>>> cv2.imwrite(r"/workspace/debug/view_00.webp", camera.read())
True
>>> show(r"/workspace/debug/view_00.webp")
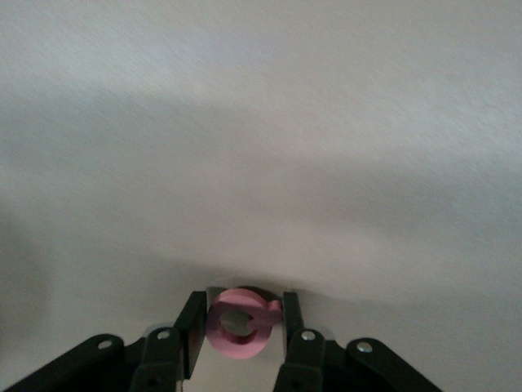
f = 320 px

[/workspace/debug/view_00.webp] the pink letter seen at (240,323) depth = 16.3 cm
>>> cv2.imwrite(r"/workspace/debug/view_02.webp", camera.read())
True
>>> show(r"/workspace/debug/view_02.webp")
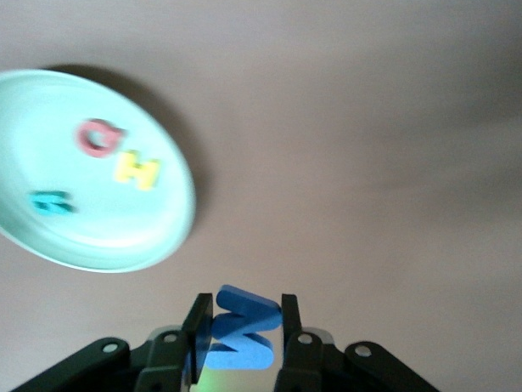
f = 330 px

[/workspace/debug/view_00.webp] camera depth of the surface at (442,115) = 13.7 cm
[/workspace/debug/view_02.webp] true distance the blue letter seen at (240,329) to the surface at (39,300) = 37.9 cm
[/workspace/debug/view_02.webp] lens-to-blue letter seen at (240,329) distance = 13.8 cm
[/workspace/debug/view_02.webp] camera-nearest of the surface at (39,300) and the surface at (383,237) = the surface at (383,237)
